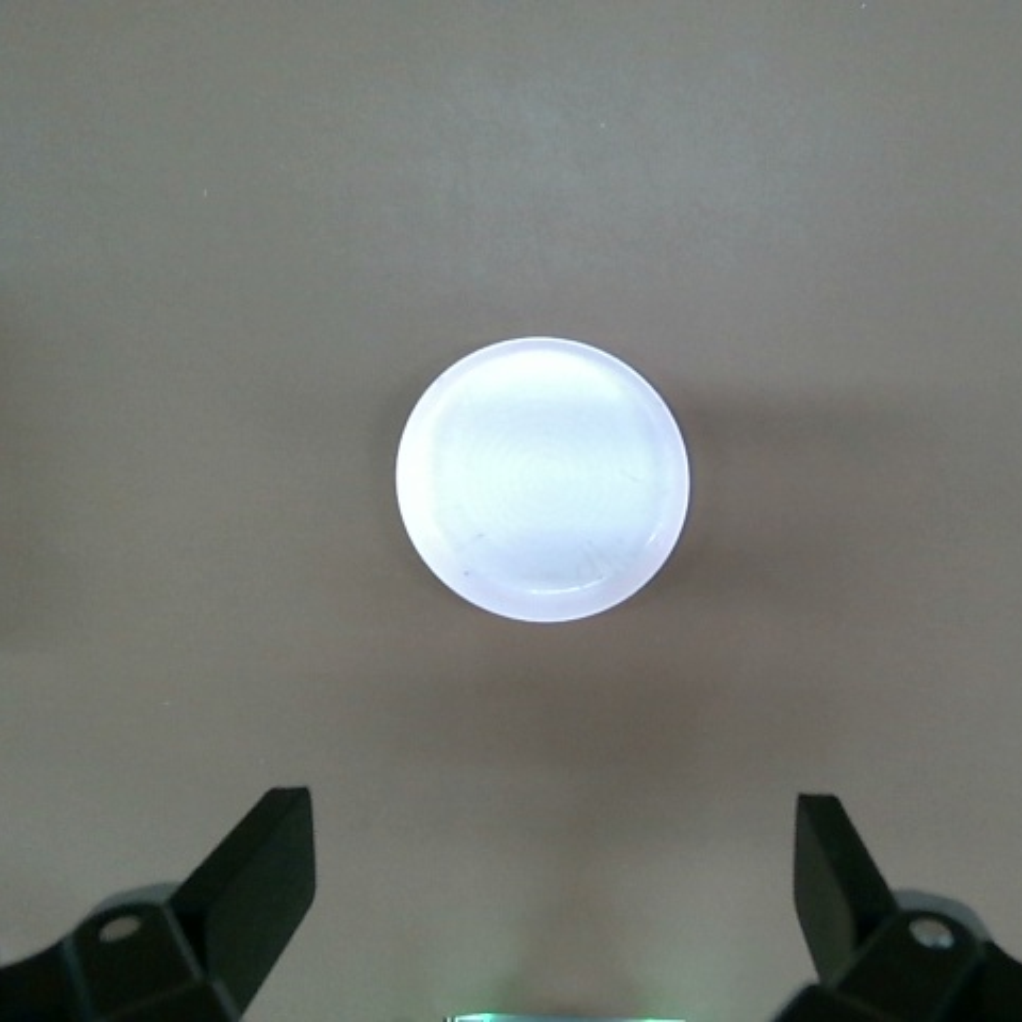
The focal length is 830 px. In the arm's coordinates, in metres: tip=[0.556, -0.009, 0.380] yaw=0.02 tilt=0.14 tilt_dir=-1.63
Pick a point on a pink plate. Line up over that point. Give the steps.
Pink plate: pixel (544, 480)
Spot straight below the gripper: (599, 459)
Gap right in the image ≈ -0.036 m
Gap up in the image ≈ -0.014 m
Image right, in the arm's axes = (cos(yaw), sin(yaw)) = (cos(0.02), sin(0.02)) = (1.000, 0.020)
Image up, in the arm's axes = (-sin(yaw), cos(yaw)) = (-0.020, 1.000)
Move = gap right · image right + gap up · image up = -0.036 · (1.000, 0.020) + (-0.014) · (-0.020, 1.000) = (-0.036, -0.015) m
Goal = tip + move = (0.556, -0.009) + (-0.036, -0.015) = (0.520, -0.024) m
Length of the move = √((-0.036)² + (-0.015)²) = 0.039 m
Lined up already (within 0.02 m)? 0.039 ≥ 0.02, so no
